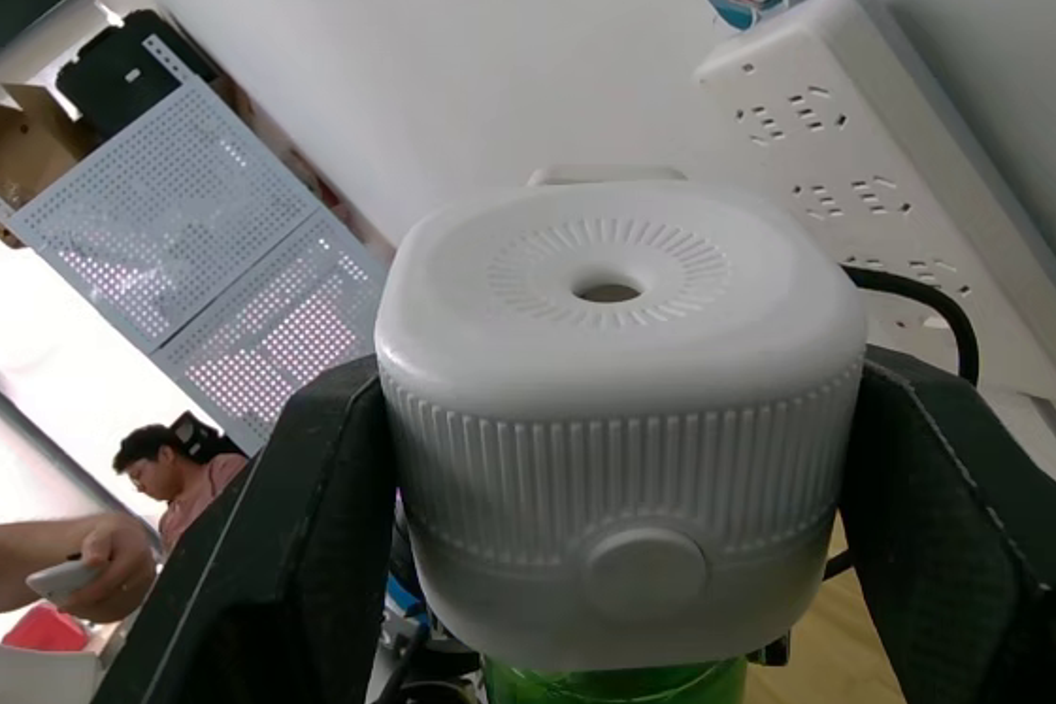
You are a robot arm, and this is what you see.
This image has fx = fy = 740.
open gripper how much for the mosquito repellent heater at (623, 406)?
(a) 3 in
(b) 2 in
b
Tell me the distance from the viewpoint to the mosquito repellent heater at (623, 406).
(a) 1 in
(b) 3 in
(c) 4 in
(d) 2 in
b
